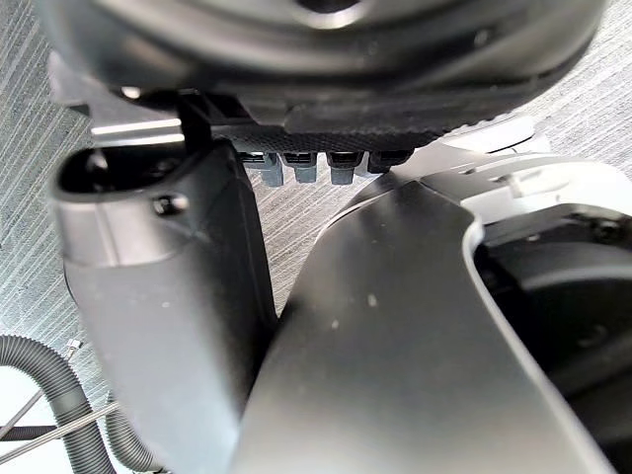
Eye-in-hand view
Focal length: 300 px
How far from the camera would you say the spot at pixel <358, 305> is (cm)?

6.2 cm.

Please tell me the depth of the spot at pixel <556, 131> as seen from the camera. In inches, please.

21.6 in.

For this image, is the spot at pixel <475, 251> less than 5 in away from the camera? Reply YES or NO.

YES.

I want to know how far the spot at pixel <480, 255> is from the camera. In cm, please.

6.2 cm.

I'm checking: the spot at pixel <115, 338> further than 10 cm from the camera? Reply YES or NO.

NO.

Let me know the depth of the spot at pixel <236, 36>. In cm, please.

4.2 cm.

